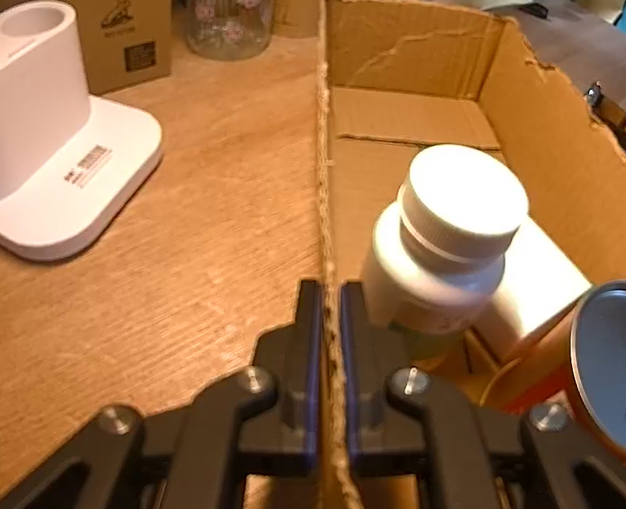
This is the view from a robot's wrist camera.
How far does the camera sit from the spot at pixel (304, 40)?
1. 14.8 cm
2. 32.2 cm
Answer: 2
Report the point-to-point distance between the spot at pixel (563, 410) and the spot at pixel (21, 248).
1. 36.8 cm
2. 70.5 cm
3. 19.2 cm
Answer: 3
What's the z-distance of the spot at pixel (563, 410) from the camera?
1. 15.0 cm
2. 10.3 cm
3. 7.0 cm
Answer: 3
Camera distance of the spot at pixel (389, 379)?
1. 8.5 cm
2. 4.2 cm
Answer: 1
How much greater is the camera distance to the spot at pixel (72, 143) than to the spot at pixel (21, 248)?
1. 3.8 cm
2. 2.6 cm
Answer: 1
